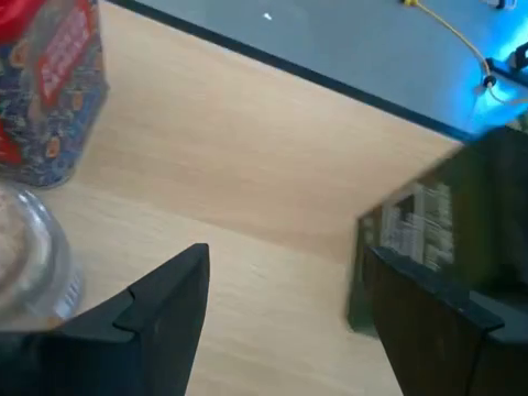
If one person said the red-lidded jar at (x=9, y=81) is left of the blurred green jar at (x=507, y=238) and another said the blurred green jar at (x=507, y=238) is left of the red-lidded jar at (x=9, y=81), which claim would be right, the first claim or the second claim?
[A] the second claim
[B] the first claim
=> B
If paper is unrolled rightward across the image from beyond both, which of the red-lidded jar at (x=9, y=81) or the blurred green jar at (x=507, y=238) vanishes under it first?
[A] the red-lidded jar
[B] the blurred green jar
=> A
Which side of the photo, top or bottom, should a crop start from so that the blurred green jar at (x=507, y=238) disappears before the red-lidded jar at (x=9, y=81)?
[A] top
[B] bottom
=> B
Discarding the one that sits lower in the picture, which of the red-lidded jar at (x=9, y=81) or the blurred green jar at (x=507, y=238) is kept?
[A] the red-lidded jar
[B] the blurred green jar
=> A
